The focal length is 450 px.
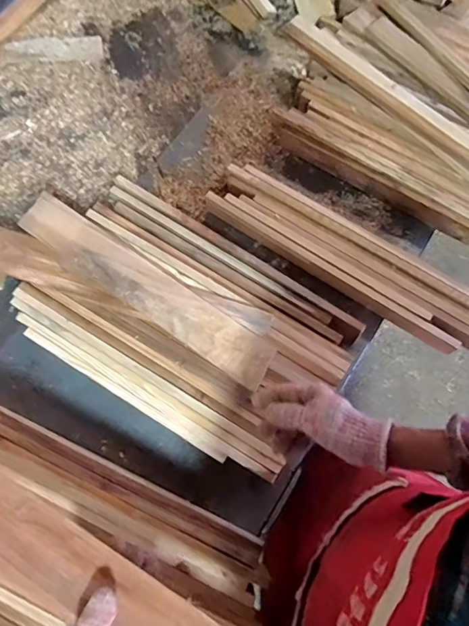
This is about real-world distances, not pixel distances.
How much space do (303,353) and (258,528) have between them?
10.60 inches

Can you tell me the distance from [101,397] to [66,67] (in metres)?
0.679

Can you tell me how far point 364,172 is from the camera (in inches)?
31.85

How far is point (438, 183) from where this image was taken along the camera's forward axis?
2.587 feet

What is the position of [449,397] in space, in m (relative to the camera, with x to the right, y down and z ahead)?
(0.654, 0.258, 1.359)

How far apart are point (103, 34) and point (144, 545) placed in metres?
0.988

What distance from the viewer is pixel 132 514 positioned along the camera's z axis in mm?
612

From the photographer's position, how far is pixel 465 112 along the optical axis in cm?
81.3

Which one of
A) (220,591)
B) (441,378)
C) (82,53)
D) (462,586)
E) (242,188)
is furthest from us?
(441,378)

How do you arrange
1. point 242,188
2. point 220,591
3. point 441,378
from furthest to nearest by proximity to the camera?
point 441,378, point 242,188, point 220,591

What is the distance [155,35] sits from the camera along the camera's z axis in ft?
3.128

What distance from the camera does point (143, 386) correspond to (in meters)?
0.676

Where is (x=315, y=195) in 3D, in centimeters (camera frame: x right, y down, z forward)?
(15.3, -22.1, 84.0)

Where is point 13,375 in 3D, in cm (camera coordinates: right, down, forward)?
(-36.4, 10.3, 73.5)

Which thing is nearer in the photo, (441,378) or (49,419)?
(49,419)

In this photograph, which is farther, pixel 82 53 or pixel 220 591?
pixel 82 53

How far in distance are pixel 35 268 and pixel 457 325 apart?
0.681 metres

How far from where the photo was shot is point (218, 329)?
26.37 inches

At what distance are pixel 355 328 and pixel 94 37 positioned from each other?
79.2 cm

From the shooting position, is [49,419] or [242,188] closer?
[49,419]

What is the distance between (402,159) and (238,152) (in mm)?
305

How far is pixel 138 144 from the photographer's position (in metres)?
0.874

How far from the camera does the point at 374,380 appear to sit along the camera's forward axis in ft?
4.535
